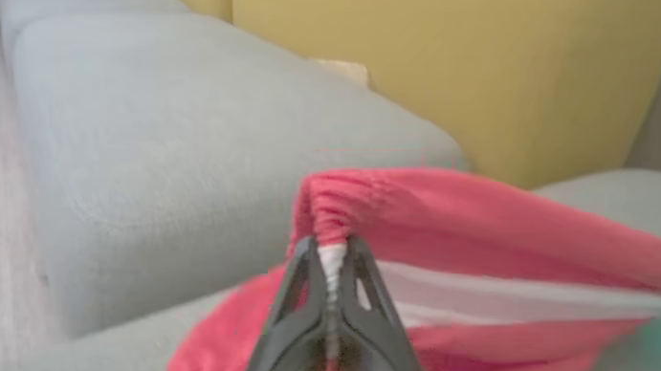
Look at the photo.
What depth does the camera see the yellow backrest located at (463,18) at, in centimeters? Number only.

73.2

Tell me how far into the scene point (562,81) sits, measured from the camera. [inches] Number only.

25.2

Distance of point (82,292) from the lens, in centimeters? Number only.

46.0

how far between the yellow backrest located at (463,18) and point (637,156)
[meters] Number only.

0.420

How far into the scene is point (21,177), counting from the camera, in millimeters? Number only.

1173

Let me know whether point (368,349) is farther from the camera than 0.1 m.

No

